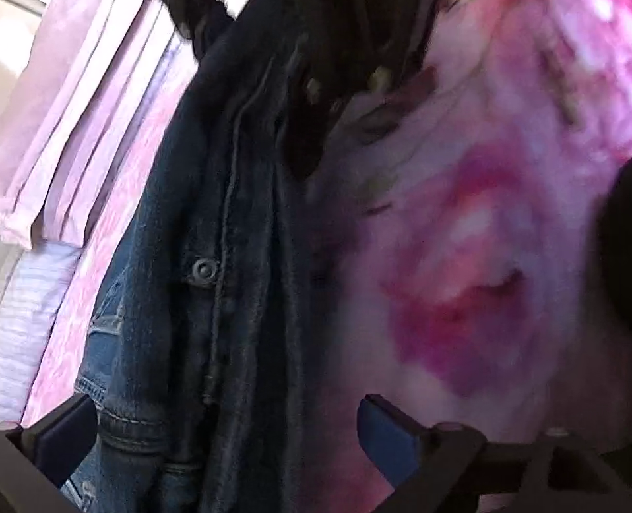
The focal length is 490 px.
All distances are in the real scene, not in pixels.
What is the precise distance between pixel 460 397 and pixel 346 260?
59mm

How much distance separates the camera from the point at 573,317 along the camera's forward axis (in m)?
0.18

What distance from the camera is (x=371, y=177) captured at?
17.7cm

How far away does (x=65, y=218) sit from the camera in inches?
24.10

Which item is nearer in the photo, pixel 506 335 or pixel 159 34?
pixel 506 335

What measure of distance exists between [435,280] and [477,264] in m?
0.01

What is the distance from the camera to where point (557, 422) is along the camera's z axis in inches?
6.68

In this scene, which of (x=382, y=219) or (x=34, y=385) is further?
(x=34, y=385)

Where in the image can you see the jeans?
(212, 270)

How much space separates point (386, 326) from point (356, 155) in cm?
6.7

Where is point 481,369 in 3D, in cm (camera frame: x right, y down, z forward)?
(5.5, 3.6, 15.2)

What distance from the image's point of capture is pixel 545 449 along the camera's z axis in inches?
3.43

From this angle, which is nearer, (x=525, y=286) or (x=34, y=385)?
(x=525, y=286)

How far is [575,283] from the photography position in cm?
17.9

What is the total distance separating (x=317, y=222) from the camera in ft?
0.58

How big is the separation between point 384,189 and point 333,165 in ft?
0.08

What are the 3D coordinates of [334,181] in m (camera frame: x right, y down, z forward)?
(0.007, -0.028, 0.183)

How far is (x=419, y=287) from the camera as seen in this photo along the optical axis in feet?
0.51
